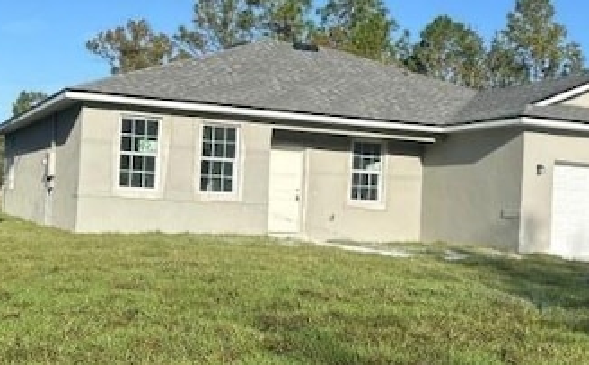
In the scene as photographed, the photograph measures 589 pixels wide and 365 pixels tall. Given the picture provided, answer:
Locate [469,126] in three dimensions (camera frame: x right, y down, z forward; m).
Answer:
(3.54, -1.13, 18.16)

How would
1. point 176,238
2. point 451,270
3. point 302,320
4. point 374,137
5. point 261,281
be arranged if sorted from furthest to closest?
point 374,137
point 176,238
point 451,270
point 261,281
point 302,320

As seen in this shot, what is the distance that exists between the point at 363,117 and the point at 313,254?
5782mm

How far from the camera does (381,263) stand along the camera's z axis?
41.0ft

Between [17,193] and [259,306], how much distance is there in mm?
18435

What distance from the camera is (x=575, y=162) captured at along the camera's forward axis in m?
17.3

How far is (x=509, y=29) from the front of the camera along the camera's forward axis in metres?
46.0

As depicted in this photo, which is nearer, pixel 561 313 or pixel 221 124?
pixel 561 313

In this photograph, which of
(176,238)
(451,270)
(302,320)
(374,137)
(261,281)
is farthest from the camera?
(374,137)

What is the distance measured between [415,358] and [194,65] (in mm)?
13783

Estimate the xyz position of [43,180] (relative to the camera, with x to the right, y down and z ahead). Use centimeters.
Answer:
(-557, -4, 1999)

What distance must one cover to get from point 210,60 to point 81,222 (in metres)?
5.42

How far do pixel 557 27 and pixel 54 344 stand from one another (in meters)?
42.8

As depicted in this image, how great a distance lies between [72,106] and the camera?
1736 centimetres

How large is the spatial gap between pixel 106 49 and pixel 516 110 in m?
35.2

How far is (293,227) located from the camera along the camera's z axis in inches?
738

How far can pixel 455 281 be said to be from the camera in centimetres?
1075

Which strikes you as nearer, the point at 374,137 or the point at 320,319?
the point at 320,319

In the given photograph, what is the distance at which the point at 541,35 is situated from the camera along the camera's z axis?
45.0m

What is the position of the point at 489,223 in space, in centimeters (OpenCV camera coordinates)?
(379, 80, 1759)

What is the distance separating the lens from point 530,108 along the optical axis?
1686cm

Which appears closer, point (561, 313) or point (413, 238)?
point (561, 313)

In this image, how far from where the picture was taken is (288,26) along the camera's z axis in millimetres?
44686
